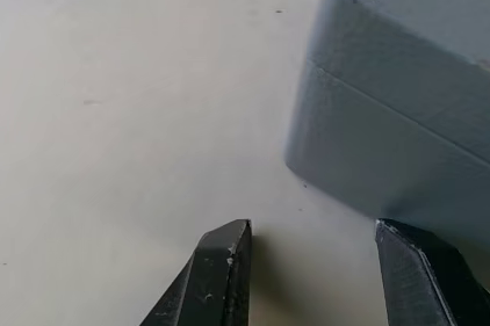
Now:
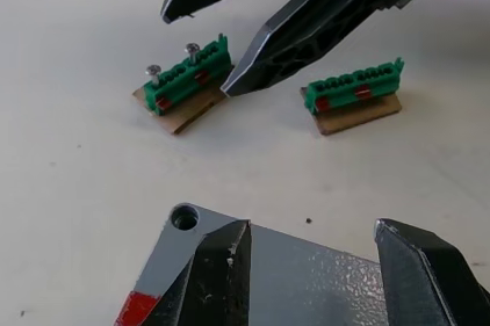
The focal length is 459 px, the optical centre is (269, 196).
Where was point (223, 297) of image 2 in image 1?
on the gripper
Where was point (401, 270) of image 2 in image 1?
on the gripper
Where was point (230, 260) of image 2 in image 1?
on the gripper
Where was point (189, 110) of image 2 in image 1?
out of view
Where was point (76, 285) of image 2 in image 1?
out of view
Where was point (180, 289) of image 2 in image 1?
on the gripper
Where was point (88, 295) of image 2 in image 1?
out of view
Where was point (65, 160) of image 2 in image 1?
out of view
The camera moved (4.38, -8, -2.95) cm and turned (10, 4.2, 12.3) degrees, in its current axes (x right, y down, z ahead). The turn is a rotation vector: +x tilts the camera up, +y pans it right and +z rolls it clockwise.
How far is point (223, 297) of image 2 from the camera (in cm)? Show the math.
Same point in image 1: it moves with the camera, so can't triangulate
Depth by eye ≈ 6.6 cm
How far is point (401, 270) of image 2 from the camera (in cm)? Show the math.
Same point in image 1: it moves with the camera, so can't triangulate
Depth by eye ≈ 8.4 cm
